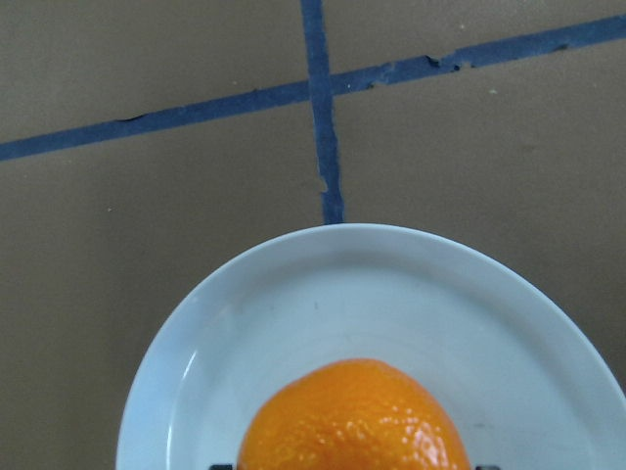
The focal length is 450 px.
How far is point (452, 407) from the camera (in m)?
0.169
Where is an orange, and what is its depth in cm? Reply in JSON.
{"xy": [355, 415], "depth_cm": 13.3}
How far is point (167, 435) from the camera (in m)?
0.190
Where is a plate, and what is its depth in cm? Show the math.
Position in the image: (318, 296)
Edge pixels: (150, 347), (593, 347)
Span in the image = 593 - 150 = 443 px
Actual span ~ 16.6 cm
Depth = focal length * actual span / span in the image = 450 * 16.6 / 443 = 16.9 cm
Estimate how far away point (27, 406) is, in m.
0.221
